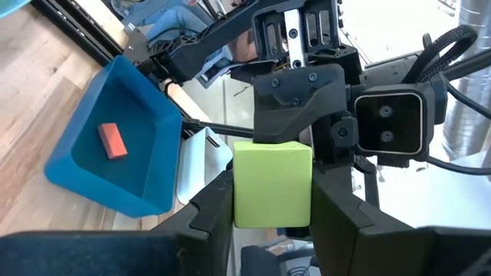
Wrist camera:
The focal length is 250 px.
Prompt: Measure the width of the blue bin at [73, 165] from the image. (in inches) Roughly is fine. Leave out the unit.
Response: 7

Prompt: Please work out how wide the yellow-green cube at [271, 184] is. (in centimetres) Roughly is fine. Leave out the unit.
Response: 3

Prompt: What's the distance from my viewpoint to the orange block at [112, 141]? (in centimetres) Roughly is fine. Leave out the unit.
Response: 42

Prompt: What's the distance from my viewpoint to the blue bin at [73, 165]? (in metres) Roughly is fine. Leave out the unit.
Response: 0.30

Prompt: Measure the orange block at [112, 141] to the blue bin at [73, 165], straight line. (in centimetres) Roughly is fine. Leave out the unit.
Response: 13

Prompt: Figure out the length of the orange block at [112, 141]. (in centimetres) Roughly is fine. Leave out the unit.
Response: 6

